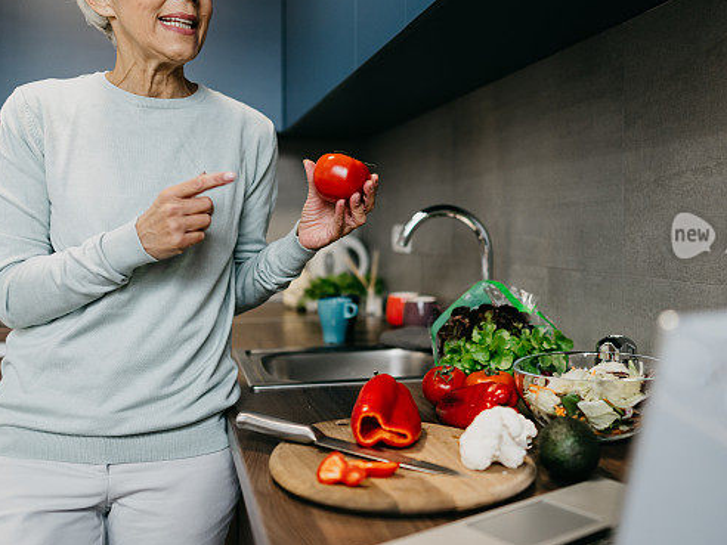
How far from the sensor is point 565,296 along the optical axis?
1456 mm

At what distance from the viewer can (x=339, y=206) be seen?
3.97ft

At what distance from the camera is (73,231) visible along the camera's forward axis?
118 centimetres

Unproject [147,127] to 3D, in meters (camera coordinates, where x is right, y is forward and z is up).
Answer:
(-0.35, 1.22, 0.24)

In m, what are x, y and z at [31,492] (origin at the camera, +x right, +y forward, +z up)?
(-0.48, 1.13, -0.32)

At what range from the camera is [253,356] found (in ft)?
5.79

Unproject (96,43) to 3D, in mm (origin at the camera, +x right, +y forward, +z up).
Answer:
(-914, 2576, 790)

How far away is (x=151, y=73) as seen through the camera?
1.25 m

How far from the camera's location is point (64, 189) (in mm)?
1180

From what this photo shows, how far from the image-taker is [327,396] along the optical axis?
53.3 inches

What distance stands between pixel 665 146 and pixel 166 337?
0.84 metres

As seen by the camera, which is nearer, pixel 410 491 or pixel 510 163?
pixel 410 491

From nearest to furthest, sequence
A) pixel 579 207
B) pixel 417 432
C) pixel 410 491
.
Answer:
pixel 410 491
pixel 417 432
pixel 579 207

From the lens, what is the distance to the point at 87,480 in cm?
115

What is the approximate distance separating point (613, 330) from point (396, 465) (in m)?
0.60

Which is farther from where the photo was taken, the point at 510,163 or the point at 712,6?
the point at 510,163

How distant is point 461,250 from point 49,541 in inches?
48.5

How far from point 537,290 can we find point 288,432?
775 mm

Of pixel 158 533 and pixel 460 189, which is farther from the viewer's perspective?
pixel 460 189

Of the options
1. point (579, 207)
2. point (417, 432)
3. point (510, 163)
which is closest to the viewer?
point (417, 432)

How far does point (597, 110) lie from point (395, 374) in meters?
0.80

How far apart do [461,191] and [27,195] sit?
114cm

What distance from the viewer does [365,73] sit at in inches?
63.2
